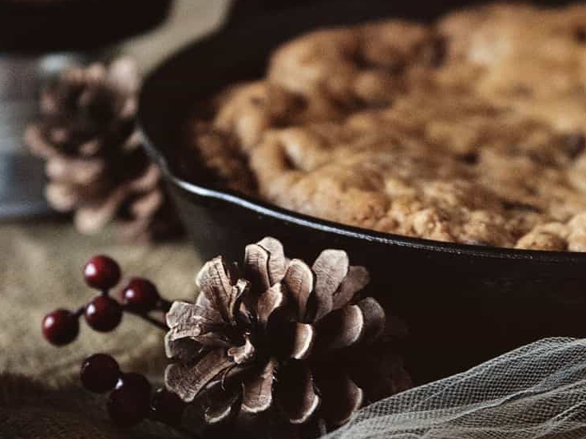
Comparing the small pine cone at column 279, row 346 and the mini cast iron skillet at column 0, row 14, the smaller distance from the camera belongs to the small pine cone.
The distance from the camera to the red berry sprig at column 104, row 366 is 45 centimetres.
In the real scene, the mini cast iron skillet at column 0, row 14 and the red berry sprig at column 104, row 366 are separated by 15 centimetres, point to point.
